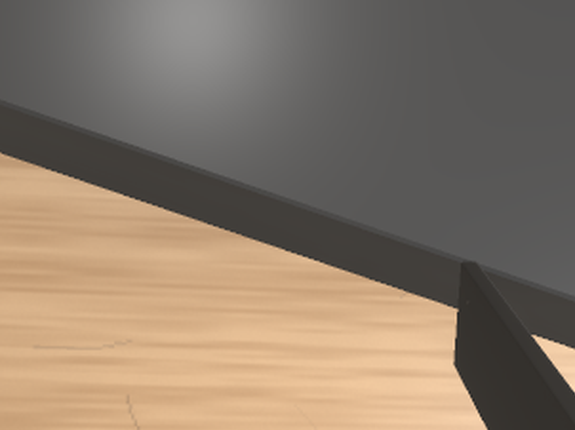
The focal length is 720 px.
farther from viewpoint the box at (x=334, y=37) vs the spot at pixel (x=294, y=421) ... the spot at pixel (x=294, y=421)
farther from viewpoint the spot at pixel (x=113, y=109) vs the spot at pixel (x=122, y=400) ... the spot at pixel (x=122, y=400)
farther from viewpoint the spot at pixel (x=105, y=257) vs the spot at pixel (x=164, y=78) ... the spot at pixel (x=105, y=257)
farther from viewpoint the spot at pixel (x=84, y=273) vs the spot at pixel (x=8, y=48) ... the spot at pixel (x=84, y=273)
the spot at pixel (x=164, y=78) to the box at (x=334, y=37) straight line ... 3.7 centimetres
